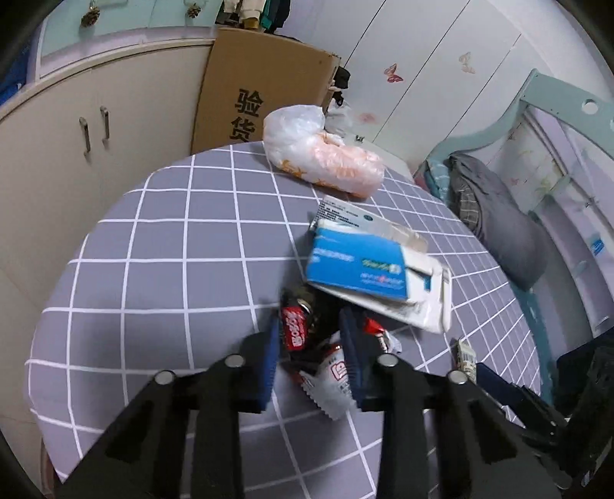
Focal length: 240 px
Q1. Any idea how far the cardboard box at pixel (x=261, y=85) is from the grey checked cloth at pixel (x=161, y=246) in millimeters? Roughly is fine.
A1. 794 mm

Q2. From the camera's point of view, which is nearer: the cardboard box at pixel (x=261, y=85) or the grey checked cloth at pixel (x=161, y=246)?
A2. the grey checked cloth

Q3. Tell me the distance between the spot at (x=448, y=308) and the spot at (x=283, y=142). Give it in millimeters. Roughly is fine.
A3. 196 mm

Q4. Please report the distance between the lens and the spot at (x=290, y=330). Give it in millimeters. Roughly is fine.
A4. 113 mm

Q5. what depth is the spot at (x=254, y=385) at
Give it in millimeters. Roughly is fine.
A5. 67 mm

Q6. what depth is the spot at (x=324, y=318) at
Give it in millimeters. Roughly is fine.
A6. 125 mm

